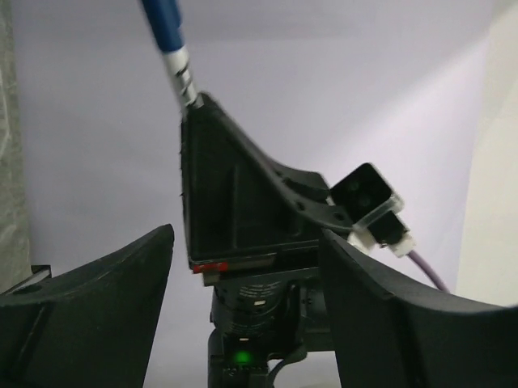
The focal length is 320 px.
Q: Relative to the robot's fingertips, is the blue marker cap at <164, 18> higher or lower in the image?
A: In the image, the blue marker cap at <164, 18> appears higher than the robot's fingertips.
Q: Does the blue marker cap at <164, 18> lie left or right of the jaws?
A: Pretty sure it's left.
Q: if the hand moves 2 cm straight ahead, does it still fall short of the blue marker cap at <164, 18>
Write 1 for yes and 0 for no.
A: 1
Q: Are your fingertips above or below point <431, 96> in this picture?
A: The fingertips appear below point <431, 96> in the picture.
